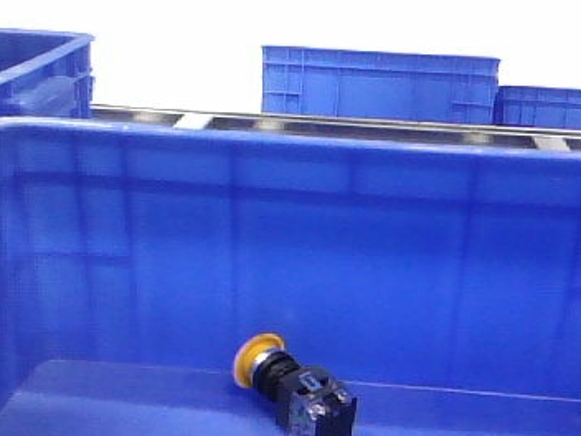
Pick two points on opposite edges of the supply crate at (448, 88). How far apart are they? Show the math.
Real size ≈ 41.9 cm
Opposite edges: (263, 78), (493, 91)
Size in the image = √((493 - 263)² + (91 - 78)²) = 230 px
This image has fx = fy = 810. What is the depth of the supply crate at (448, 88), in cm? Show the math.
Distance from the camera = focal length · real size / size in the image = 810 · 41.9 / 230 = 147.6 cm
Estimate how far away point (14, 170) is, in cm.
47.5
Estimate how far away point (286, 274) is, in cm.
49.8
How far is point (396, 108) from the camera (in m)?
1.484
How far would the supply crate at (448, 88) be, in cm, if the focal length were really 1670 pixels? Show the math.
Distance from the camera = focal length · real size / size in the image = 1670 · 41.9 / 230 = 304.2 cm
